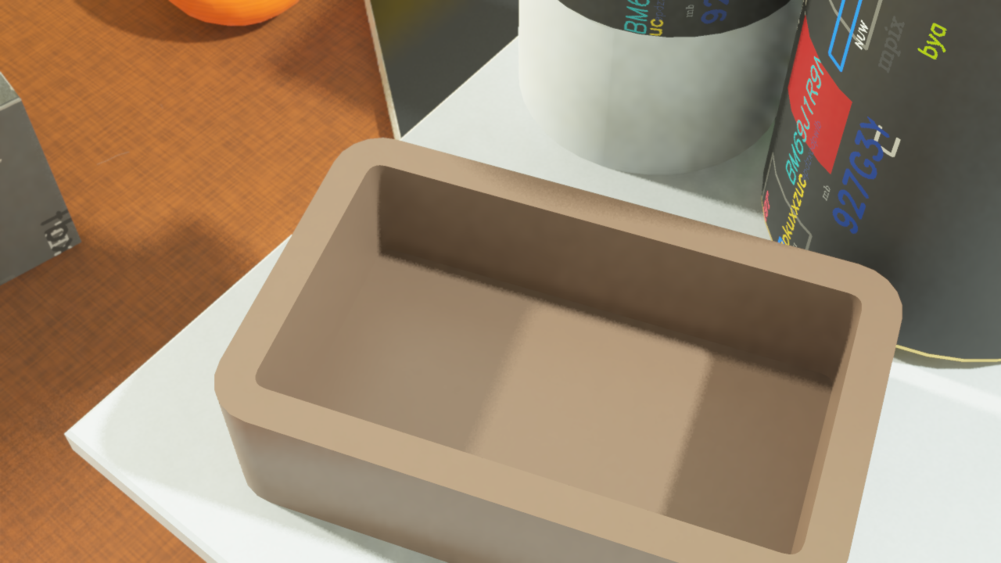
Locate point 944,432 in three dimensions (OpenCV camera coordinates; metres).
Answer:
(0.083, 0.028, 0.247)

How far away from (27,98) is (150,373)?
0.33 meters

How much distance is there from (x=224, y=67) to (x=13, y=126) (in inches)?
5.02

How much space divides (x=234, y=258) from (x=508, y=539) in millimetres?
305

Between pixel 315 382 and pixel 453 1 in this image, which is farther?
pixel 453 1

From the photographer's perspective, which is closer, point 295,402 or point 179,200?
point 295,402

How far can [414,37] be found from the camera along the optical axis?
1.822ft

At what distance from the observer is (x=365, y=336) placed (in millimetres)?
257

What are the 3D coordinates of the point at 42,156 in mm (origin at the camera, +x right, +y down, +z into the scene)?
(-160, -43, 463)

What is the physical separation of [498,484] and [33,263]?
33.7cm

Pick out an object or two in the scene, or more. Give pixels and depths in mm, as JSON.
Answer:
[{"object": "tray", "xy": [554, 374], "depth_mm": 252}]

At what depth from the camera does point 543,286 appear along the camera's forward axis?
0.856 feet

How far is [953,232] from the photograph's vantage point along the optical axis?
22.4cm

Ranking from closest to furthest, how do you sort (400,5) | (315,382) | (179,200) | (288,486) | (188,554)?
1. (288,486)
2. (315,382)
3. (188,554)
4. (179,200)
5. (400,5)

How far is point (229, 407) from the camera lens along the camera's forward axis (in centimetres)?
21.8

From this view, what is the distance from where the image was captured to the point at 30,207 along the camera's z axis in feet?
1.56

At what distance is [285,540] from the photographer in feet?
0.77

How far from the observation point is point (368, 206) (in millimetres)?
254
